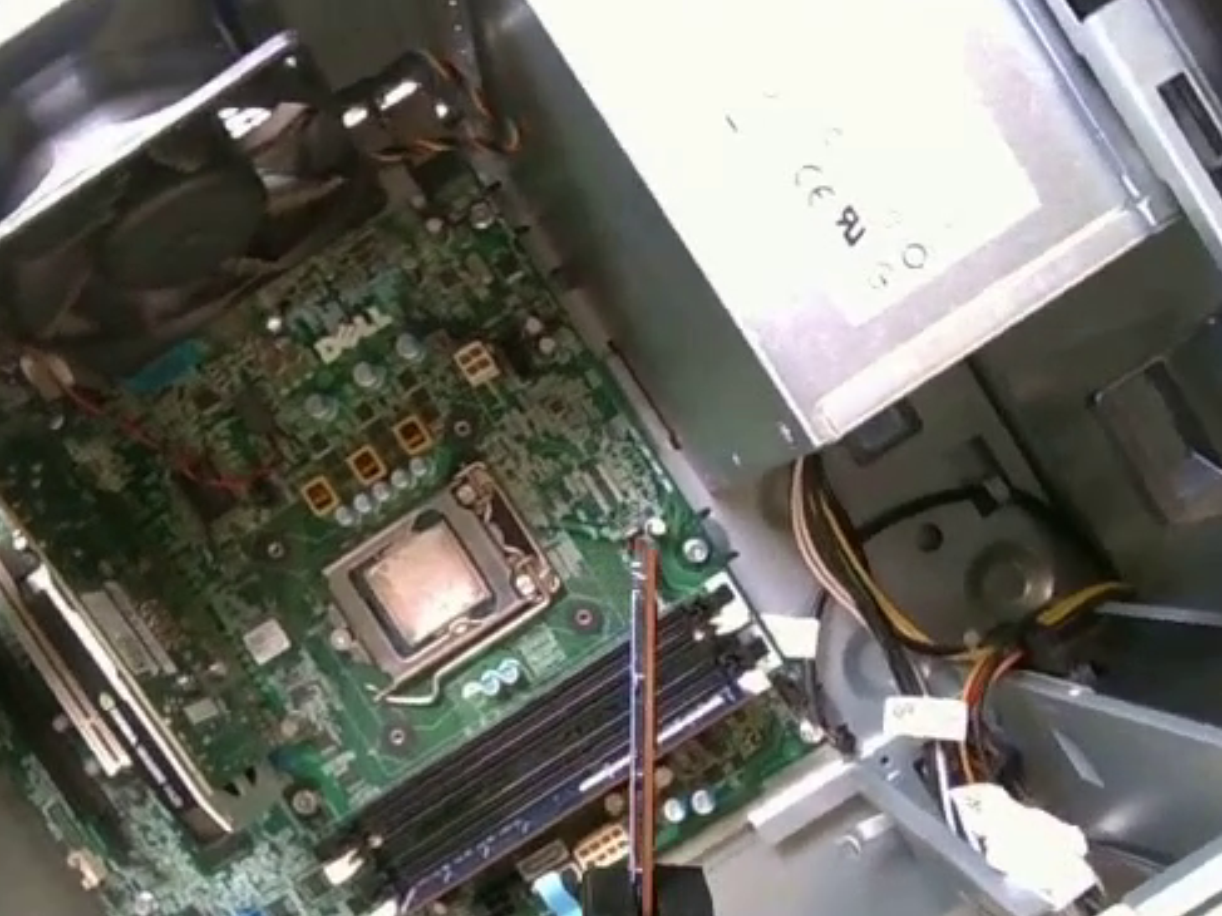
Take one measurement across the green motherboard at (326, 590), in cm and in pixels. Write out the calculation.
Physical size ~ 24.4 cm
Endpoints: (18, 779), (629, 406)
Size in the image = sqrt((629 - 18)**2 + (779 - 406)**2) = 716 px
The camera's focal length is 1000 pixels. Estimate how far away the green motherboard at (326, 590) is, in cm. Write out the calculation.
Distance from the camera = focal length * physical size / size in the image = 1000 * 24.4 / 716 = 34.1 cm
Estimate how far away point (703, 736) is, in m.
0.336
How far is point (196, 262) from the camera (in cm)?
24.8
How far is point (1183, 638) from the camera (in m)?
0.248
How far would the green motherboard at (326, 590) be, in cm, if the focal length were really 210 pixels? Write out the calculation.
Distance from the camera = focal length * physical size / size in the image = 210 * 24.4 / 716 = 7.2 cm
